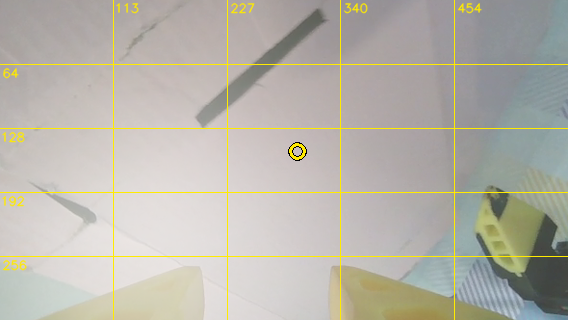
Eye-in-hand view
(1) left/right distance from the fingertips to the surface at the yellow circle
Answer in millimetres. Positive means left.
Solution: -15
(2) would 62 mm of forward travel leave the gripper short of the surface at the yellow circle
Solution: yes
